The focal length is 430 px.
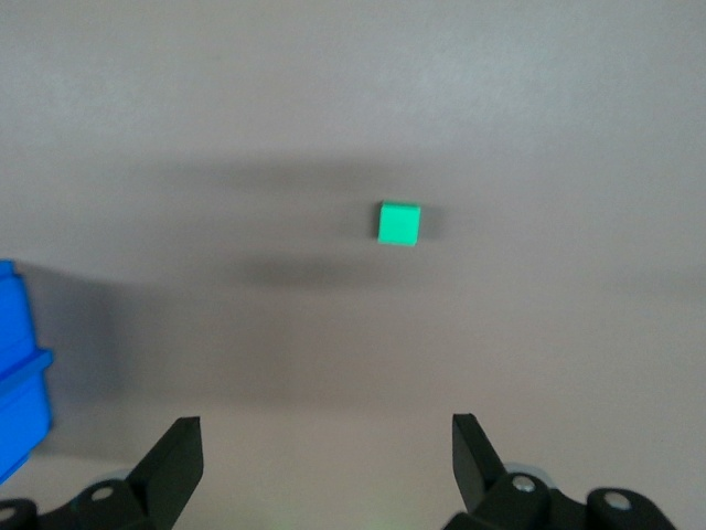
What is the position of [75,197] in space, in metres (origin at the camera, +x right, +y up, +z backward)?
(-0.305, 0.076, -0.460)

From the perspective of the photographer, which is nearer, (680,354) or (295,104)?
(295,104)

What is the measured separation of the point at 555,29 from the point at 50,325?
0.633 meters

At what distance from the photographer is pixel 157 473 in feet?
0.379

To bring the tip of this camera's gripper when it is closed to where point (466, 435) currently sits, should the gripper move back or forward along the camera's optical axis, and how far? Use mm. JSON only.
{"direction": "back", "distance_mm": 34}

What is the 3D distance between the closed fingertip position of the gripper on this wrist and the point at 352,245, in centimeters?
29.5

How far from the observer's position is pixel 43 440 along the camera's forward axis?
58.3 cm

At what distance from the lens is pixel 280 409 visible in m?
0.524

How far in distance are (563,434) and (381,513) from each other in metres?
0.257

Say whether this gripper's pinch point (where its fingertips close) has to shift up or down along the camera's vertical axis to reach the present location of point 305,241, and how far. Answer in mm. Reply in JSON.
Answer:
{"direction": "up", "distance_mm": 87}

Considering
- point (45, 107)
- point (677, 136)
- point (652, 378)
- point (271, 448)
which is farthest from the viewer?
point (271, 448)

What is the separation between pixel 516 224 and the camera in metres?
0.422

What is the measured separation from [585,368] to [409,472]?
0.806ft

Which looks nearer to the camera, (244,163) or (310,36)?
(310,36)

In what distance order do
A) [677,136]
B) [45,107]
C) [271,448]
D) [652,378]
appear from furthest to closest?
[271,448] > [652,378] > [45,107] > [677,136]

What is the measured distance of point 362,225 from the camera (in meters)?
0.439

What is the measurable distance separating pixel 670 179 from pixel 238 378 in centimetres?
50.0

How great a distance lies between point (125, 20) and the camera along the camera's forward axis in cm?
39.6

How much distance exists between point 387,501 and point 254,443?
0.190 m

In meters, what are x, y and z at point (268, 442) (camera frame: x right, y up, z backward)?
(-0.111, -0.224, -0.543)

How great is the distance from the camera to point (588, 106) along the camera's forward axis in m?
0.381

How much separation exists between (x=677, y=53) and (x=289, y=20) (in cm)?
33.7

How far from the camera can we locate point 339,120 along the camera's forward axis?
0.407 meters

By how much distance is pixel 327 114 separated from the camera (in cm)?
40.6

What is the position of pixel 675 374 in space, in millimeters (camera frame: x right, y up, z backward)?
(346, -117, -457)

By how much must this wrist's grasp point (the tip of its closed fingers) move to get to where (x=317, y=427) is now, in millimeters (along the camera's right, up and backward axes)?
(-37, -140, -364)

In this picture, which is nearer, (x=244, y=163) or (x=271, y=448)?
(x=244, y=163)
